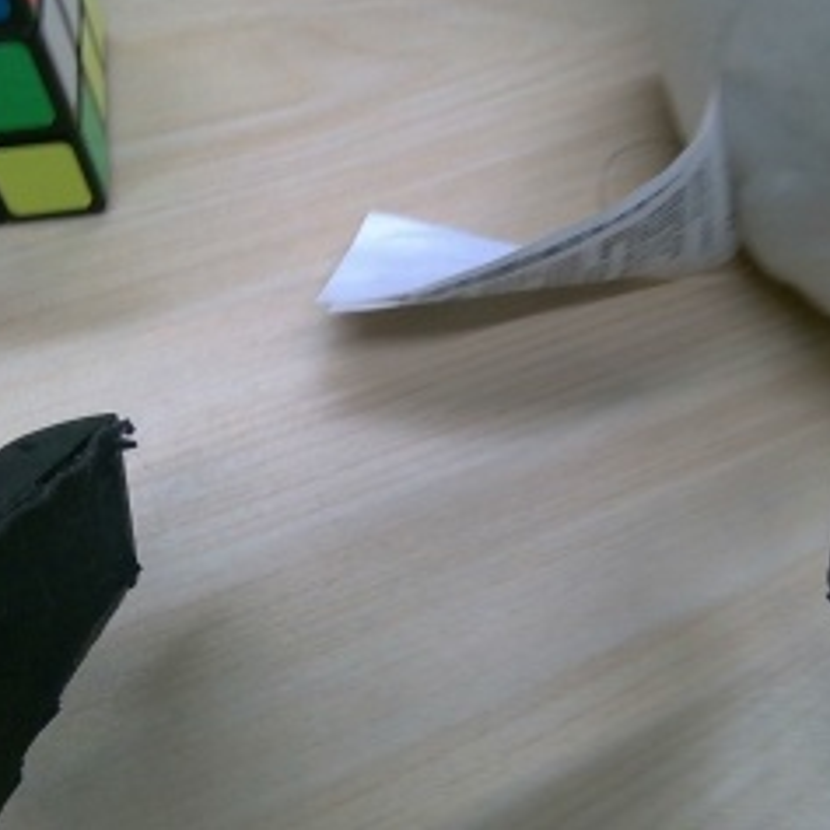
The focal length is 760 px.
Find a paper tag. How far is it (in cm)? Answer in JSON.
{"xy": [415, 260], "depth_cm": 13.5}
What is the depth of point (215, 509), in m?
0.117
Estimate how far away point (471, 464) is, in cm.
12.4
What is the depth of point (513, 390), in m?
0.131
